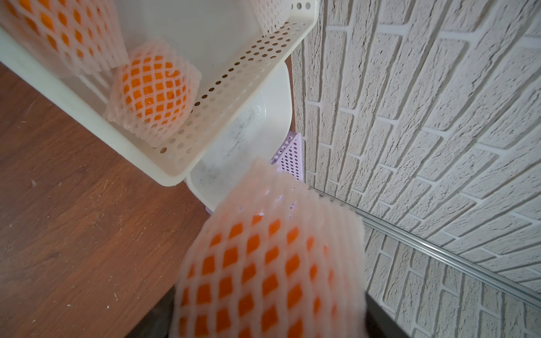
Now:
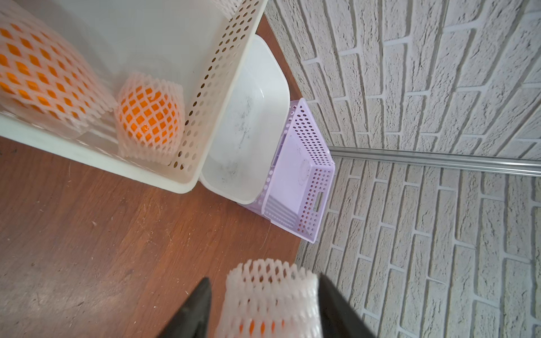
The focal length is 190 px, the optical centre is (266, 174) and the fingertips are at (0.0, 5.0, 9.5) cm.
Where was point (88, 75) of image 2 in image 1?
[112, 19]
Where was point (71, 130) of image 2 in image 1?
[64, 68]
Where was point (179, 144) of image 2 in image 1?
[176, 131]
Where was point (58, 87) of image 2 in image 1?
[74, 16]
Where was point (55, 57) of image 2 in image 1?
out of view
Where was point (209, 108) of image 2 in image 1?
[220, 107]
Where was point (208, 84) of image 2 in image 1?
[225, 84]
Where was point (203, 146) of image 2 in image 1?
[204, 144]
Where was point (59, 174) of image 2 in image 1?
[12, 109]
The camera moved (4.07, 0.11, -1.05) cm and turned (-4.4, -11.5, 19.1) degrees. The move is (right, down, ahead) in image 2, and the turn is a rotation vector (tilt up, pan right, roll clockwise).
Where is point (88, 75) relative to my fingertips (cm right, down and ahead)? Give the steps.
In image 1: (112, 19)
Lens distortion: small, but non-square pixels can throw off triangulation
Estimated depth ≈ 16.4 cm
Right of the camera ≈ -15.5 cm
Down from the camera ≈ -8.0 cm
From the fingertips = (right, down, depth) - fingertips = (-15.5, -8.0, 16.4) - (0.0, 5.0, 9.5) = (-15.5, -13.0, 6.9) cm
If I closed now, would that point be between the fingertips? no
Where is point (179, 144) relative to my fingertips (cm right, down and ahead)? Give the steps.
In image 1: (176, 131)
Lens distortion: small
Corrected for the turn = (176, 131) rotated by (4.4, 11.5, -19.1) degrees = (207, 144)
Shift in x = 207 - 179 = 28 px
Pixels from centre = 207 - 266 = -59 px
Depth = (focal length · move right - pixels from centre · move ahead) / shift = (190 · 4.07 - (-59) · (-1.05)) / 28 = (773.3 - 61.95) / 28 = 711.35 / 28 = 25.4 cm
Right of the camera ≈ -11.6 cm
Down from the camera ≈ -3.7 cm
From the fingertips = (right, down, depth) - fingertips = (-11.6, -3.7, 25.4) - (0.0, 5.0, 9.5) = (-11.6, -8.7, 15.9) cm
If I closed now, would that point be between the fingertips? no
